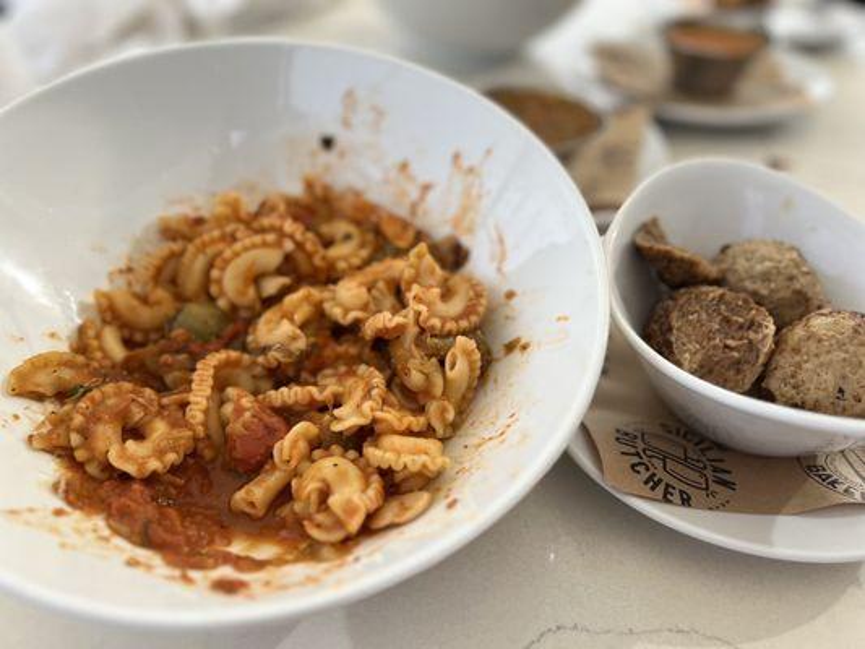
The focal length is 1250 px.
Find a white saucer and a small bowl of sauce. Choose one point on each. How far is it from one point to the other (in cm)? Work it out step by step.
White saucer: pixel (758, 111), depth: about 103.8 cm
Small bowl of sauce: pixel (710, 57), depth: about 102.5 cm
Offset in the image plane: about 6.0 cm
Depth offset = 103.8 - 102.5 = 1.3 cm
Straight-line distance = sqrt(offset in the image plane^2 + depth offset^2) = sqrt(6.0^2 + 1.3^2) = 6.1 cm
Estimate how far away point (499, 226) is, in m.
0.721
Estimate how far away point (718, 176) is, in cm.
74.0
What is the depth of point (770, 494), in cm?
63.4
